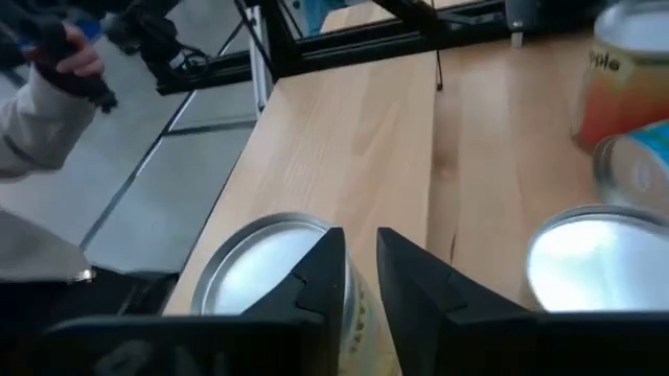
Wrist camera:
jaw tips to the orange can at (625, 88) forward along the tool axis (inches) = 5.2
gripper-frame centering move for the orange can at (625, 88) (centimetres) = right: 17.9, up: 4.0
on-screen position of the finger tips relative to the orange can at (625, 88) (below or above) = below
